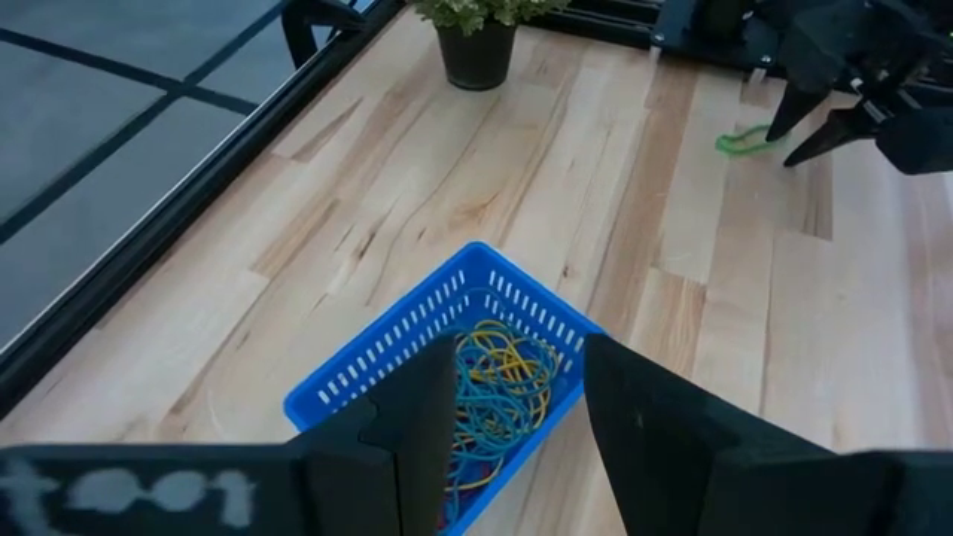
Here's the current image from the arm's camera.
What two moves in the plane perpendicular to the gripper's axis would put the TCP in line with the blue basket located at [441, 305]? You'd move 36 mm to the left and 74 mm down.
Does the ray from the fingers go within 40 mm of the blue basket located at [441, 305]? no
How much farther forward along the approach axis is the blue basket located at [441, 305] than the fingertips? It's 196 mm.
